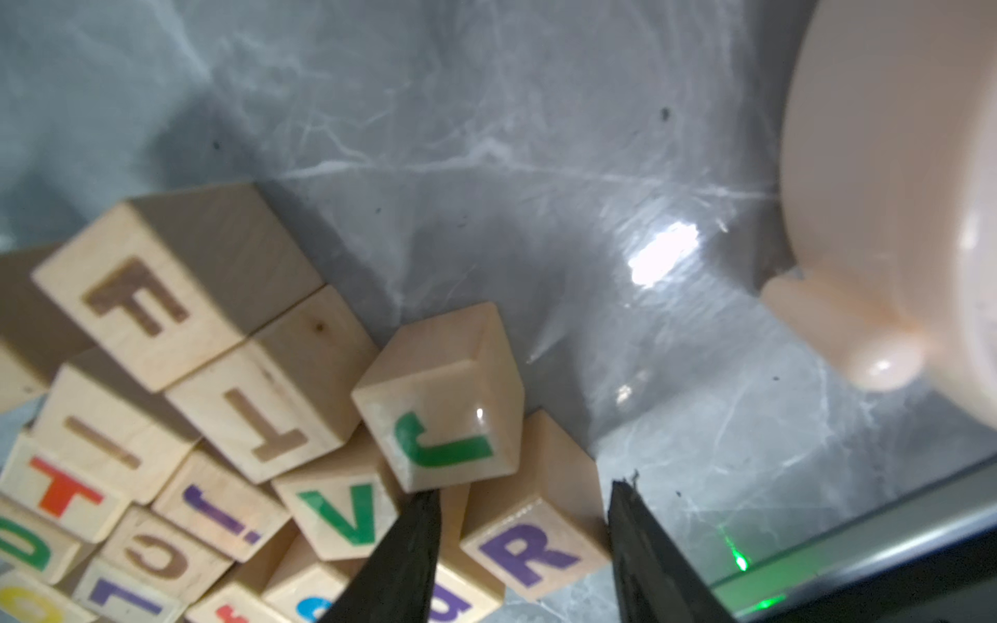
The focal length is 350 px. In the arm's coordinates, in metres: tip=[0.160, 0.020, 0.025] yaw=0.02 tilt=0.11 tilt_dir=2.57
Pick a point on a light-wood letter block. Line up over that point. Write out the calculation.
Light-wood letter block: at (188, 267)
Where the gripper would land: (511, 504)
Gap right in the picture: about -0.061 m
Gap up in the picture: about 0.064 m
Picture right, in the arm's axes = (cos(yaw), sin(yaw)) = (cos(0.02), sin(0.02)) = (1.000, 0.020)
Picture up, in the arm's axes = (-sin(yaw), cos(yaw)) = (-0.020, 1.000)
Move = gap right * picture right + gap up * picture up = -0.061 * (1.000, 0.020) + 0.064 * (-0.020, 1.000) = (-0.062, 0.063) m
Target = tip + move = (0.160, 0.020) + (-0.062, 0.063) = (0.098, 0.083) m
Distance to move = sqrt((-0.062)^2 + 0.063^2) = 0.088 m
Lined up already (within 0.02 m)? 0.088 >= 0.02, so no
